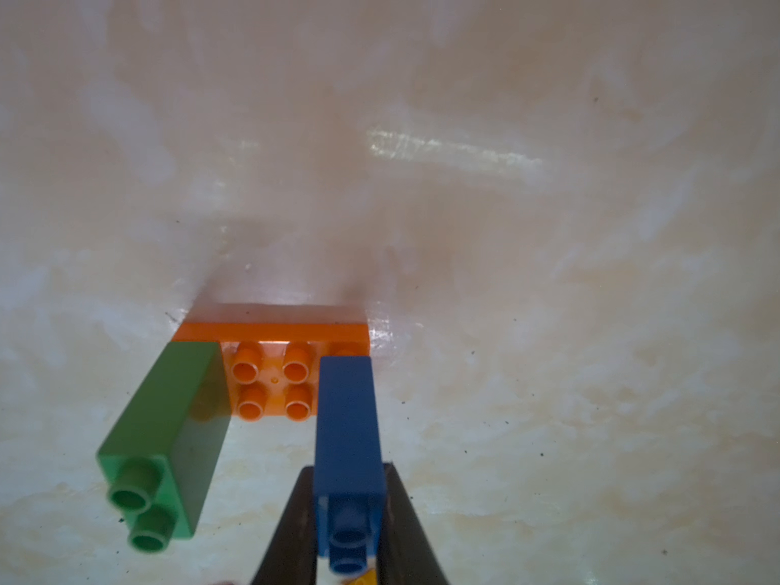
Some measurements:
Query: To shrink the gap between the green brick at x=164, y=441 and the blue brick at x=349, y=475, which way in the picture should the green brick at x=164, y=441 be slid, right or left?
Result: right
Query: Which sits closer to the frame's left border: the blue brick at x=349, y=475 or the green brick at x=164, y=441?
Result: the green brick
